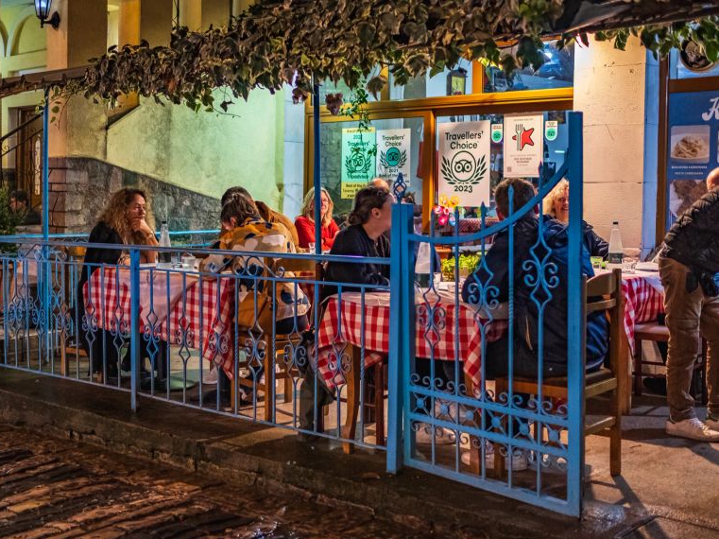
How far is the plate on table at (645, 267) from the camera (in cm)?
774.6
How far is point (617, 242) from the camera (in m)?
7.75
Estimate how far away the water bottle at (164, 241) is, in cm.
915.6
